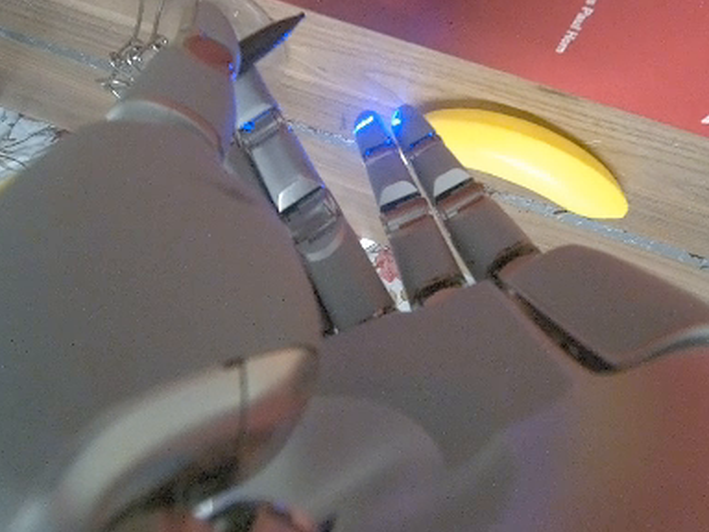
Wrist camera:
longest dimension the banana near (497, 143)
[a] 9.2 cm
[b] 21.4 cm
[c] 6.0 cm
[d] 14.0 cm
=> d
